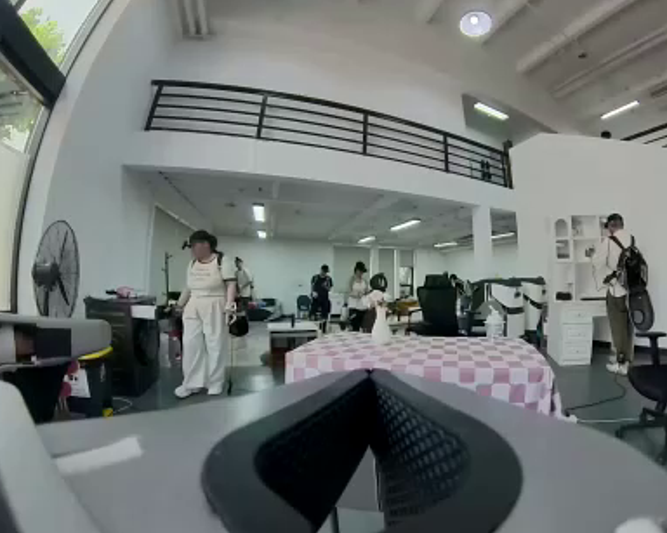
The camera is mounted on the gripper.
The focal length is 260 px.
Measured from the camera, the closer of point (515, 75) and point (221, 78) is point (221, 78).
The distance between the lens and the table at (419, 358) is 4 ft.
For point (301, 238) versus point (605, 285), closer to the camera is point (605, 285).
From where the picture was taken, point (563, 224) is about 9 ft away.
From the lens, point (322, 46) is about 12 ft away.
